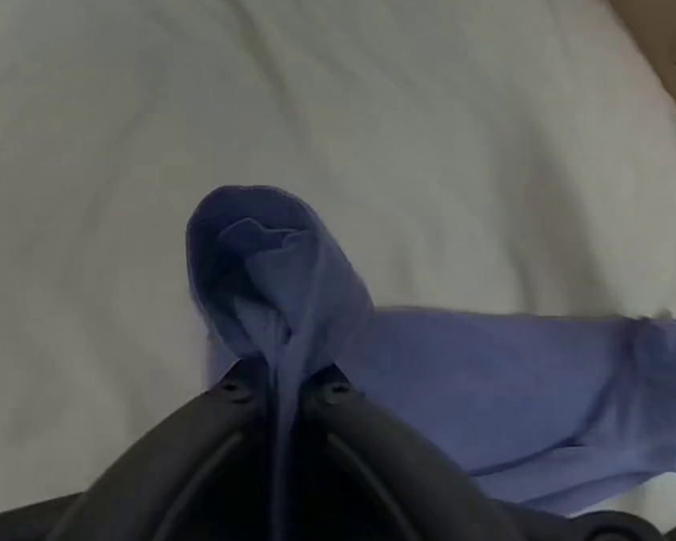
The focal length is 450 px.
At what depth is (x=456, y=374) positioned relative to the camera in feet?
0.90

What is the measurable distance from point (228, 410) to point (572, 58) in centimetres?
71.2

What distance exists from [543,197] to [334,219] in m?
0.22

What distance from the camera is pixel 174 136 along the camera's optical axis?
285 millimetres

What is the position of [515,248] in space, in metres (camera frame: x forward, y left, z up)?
(0.363, -0.147, 0.013)

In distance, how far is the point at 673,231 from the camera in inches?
19.50

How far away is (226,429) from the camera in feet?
0.28

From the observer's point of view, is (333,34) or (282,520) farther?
(333,34)

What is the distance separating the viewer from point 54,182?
0.24m

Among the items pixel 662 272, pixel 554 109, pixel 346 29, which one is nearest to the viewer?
pixel 346 29

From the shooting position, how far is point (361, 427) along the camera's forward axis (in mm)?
86

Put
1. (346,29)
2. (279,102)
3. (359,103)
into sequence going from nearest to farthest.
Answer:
(279,102), (359,103), (346,29)

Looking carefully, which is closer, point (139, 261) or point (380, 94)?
point (139, 261)

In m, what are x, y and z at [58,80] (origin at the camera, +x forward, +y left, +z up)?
(0.264, 0.201, 0.129)

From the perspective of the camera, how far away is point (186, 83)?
305mm

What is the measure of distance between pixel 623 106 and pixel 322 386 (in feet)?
2.34

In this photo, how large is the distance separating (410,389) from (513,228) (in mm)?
185

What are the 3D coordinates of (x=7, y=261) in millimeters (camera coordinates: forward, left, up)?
(213, 185, -4)

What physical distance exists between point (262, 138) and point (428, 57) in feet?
0.75

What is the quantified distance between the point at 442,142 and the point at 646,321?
0.837ft

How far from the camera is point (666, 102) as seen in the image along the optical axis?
70.7 centimetres

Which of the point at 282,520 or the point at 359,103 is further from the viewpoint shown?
the point at 359,103

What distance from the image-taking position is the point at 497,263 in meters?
0.35
